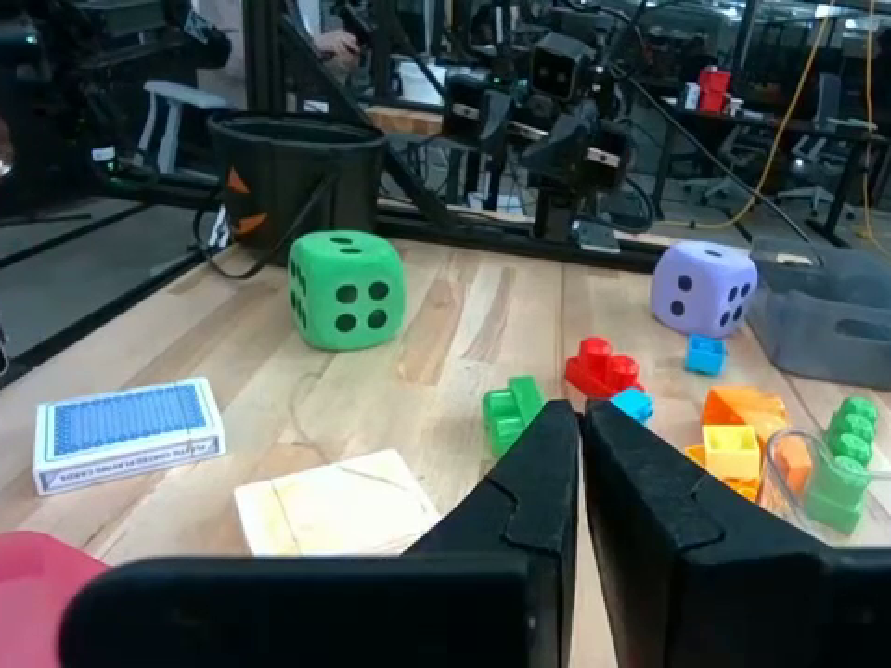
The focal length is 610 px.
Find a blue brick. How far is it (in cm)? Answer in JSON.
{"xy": [708, 349], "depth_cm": 55.2}
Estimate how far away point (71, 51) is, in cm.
68.3
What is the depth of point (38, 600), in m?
0.26
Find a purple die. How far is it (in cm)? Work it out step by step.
Pixel: (704, 279)
Edges: (655, 279), (749, 298)
Apparent size = √((749 - 655)² + (298 - 279)²) = 96 px
Real size ≈ 9.7 cm
Depth = focal length · real size / apparent size = 610 · 9.7 / 96 = 61.6 cm
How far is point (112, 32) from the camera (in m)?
0.72
